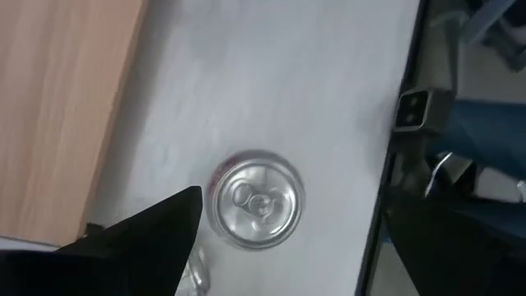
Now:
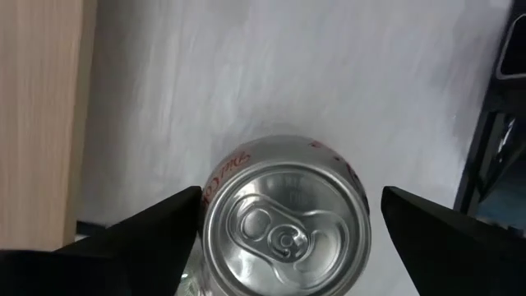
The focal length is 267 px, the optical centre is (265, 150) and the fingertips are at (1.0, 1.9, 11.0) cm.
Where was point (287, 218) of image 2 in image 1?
[259, 191]
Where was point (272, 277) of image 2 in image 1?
[250, 226]
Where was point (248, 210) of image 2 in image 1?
[238, 187]
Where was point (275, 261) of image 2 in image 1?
[252, 216]
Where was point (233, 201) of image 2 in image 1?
[231, 182]
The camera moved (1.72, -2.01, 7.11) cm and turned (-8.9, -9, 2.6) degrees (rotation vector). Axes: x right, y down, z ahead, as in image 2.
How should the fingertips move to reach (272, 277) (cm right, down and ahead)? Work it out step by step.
Same point in image 1: (250, 226)
Lens distortion: small
With the camera's turn undone = (250, 226) rotated by (8.9, 9, -2.6) degrees = (294, 183)
Parallax in y = 183 - 277 = -94 px
Pixels from centre = 183 - 150 = 33 px
Depth = (focal length * move down - pixels from centre * move ahead) / parallax = (267 * (-2.01) - 33 * 7.11) / (-94) = (-536.67 - 234.63) / (-94) = -771.3 / (-94) = 8.2 cm
Right of the camera = (x - centre x) * depth / focal length = (272 - 265) * 8.2 / 267 = 0.2 cm
Down from the camera = (y - centre y) * depth / focal length = (277 - 150) * 8.2 / 267 = 3.9 cm
Offset = (right, down, depth) - fingertips = (0.2, 3.9, 8.2) - (1.0, 1.9, 11.0) = (-0.8, 2.0, -2.8) cm
Would the fingertips close on that exact spot? maybe
